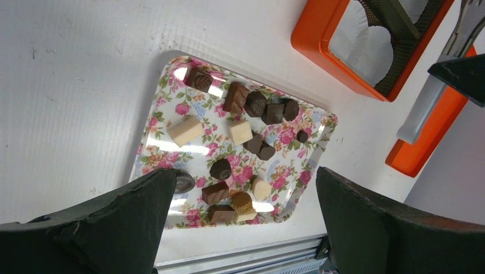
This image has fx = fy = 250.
(1) Would the NumPy slice img[:, :img.shape[1] // 2] include the brown ridged insert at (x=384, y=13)?
(a) no
(b) yes
Solution: (a) no
(2) If the gripper visits the brown ridged insert and then comes home, is the outward part of the trip rightward as seen from the wrist camera?
(a) yes
(b) no
Solution: (a) yes
